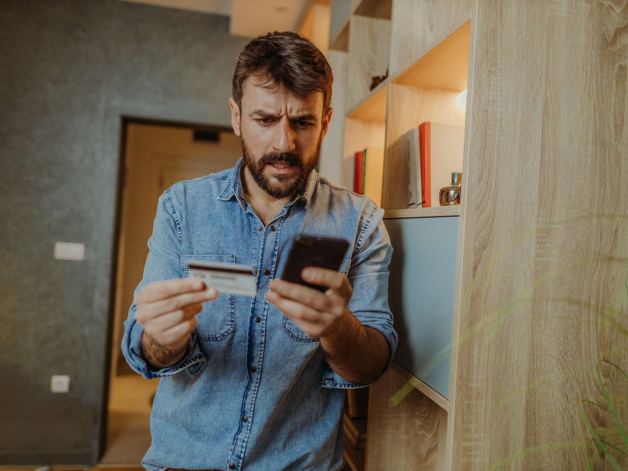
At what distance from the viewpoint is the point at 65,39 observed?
227 cm

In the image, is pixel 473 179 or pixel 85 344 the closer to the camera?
pixel 473 179

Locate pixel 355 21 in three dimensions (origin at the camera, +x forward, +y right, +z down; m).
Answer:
(1.73, 0.18, -0.94)

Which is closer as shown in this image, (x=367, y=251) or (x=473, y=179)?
(x=473, y=179)

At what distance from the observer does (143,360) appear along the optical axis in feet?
2.68

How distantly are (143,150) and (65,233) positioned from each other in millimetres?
1856

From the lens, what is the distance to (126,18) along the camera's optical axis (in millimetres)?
2341

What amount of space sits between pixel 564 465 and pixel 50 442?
267cm

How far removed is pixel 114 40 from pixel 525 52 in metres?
2.37

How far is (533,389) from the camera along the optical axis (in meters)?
0.77

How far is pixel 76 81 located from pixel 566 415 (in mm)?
2736

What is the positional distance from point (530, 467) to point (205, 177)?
98cm

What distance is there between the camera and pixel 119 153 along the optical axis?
236 centimetres

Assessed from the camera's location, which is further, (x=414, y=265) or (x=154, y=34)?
(x=154, y=34)

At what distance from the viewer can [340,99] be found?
6.80ft

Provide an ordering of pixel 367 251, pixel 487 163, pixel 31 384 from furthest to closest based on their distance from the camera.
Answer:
pixel 31 384, pixel 367 251, pixel 487 163

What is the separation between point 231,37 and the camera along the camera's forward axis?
8.17ft

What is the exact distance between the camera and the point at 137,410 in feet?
9.91

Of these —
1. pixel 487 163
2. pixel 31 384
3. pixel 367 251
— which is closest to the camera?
pixel 487 163

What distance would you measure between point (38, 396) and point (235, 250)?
2.15 m

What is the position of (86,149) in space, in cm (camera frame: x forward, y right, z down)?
(231, -136, -52)

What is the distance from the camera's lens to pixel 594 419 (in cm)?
80

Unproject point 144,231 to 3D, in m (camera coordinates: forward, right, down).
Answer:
(3.99, -1.74, -0.04)
